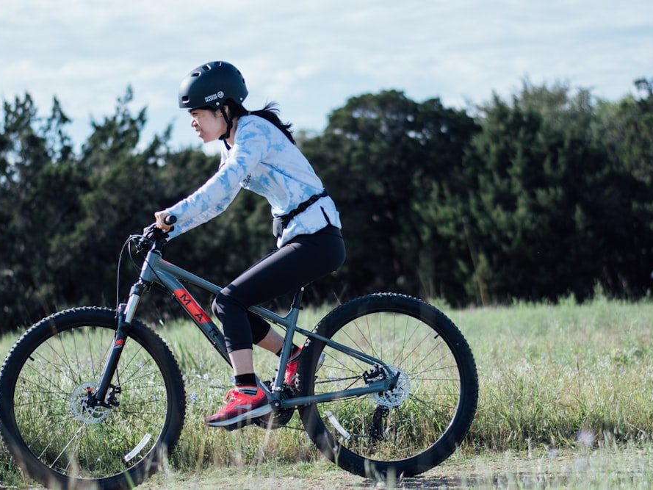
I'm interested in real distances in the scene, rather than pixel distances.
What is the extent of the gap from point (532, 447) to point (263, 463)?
5.02 feet

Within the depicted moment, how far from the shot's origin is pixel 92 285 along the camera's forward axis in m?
30.3

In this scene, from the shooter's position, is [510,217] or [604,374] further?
[510,217]

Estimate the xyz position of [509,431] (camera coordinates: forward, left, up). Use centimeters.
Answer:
(483, -106, -108)

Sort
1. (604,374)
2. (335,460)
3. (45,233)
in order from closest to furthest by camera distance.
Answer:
(335,460) → (604,374) → (45,233)

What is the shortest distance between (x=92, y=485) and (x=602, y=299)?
9.08 metres

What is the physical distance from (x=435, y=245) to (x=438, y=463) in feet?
118

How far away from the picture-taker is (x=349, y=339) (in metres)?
4.52

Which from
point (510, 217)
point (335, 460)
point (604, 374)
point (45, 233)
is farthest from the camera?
point (510, 217)

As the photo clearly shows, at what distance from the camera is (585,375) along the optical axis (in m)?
5.68

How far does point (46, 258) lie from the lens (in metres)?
29.9

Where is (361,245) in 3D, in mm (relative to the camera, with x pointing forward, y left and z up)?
(40516, -1708, 0)

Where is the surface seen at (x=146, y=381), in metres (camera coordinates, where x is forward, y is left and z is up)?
(4.62, 0.99, -0.75)

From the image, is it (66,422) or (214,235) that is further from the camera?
(214,235)

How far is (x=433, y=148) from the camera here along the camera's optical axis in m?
42.6

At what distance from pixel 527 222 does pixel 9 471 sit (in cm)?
3440

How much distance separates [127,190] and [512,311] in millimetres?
22340

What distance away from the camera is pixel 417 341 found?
494 centimetres

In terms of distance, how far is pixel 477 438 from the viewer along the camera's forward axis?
4.84 metres

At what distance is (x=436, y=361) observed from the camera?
456 cm

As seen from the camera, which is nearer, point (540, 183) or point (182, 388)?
point (182, 388)

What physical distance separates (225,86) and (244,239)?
30.8m

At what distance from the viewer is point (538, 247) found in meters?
36.8
